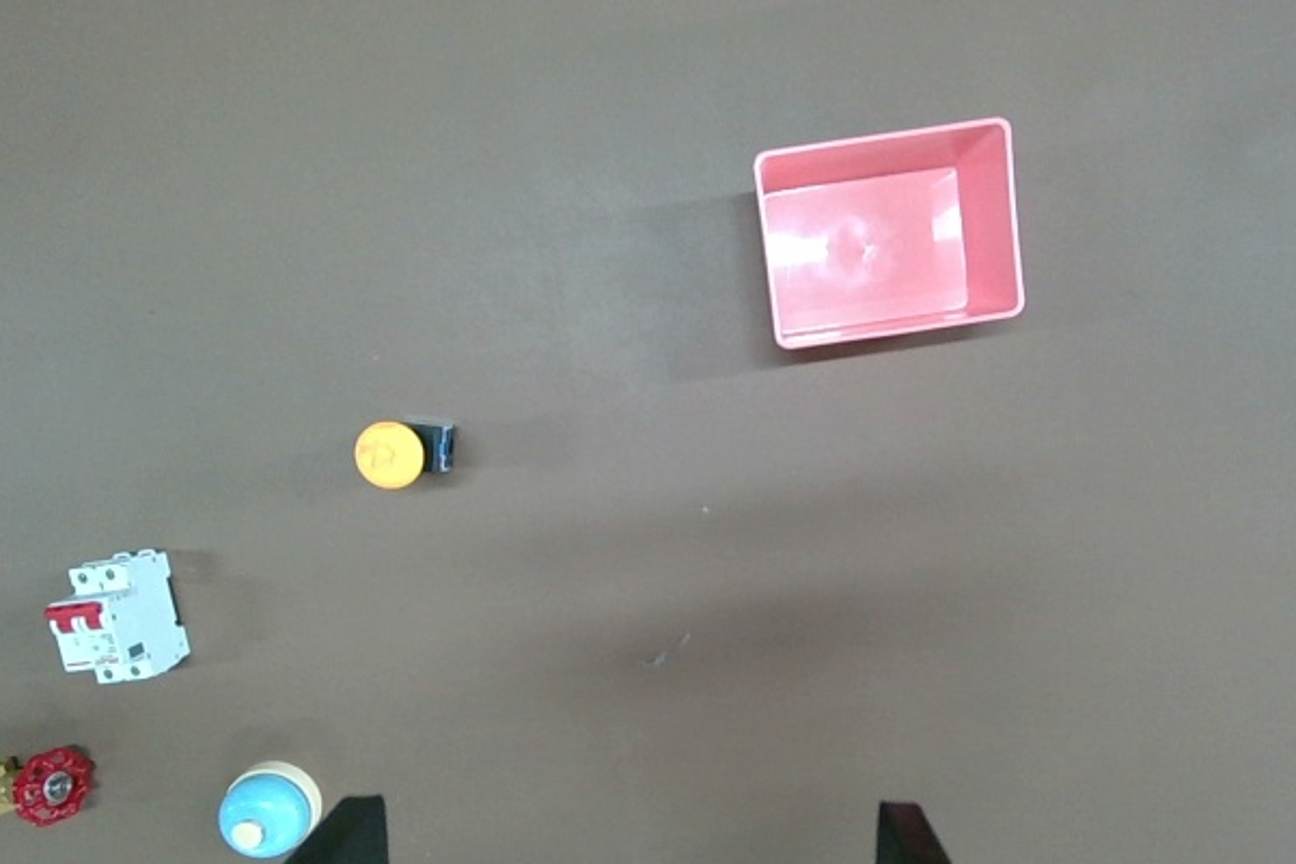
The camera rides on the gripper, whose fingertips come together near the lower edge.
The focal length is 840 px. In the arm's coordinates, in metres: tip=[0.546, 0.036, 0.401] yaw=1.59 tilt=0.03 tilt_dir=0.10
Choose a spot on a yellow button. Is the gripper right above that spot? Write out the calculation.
Yellow button: at (391, 457)
Going straight down, the gripper lands at: (672, 522)
Gap right in the image ≈ -0.159 m
Gap up in the image ≈ 0.051 m
Image right, in the arm's axes = (cos(yaw), sin(yaw)) = (cos(1.59), sin(1.59)) = (-0.019, 1.000)
Image up, in the arm's axes = (-sin(yaw), cos(yaw)) = (-1.000, -0.019)
Move = gap right × image right + gap up × image up = -0.159 × (-0.019, 1.000) + 0.051 × (-1.000, -0.019) = (-0.048, -0.160) m
Goal = tip + move = (0.546, 0.036) + (-0.048, -0.160) = (0.498, -0.124) m
Length of the move = √((-0.048)² + (-0.160)²) = 0.167 m
Lined up (within 0.02 m)? 0.167 ≥ 0.02, so no
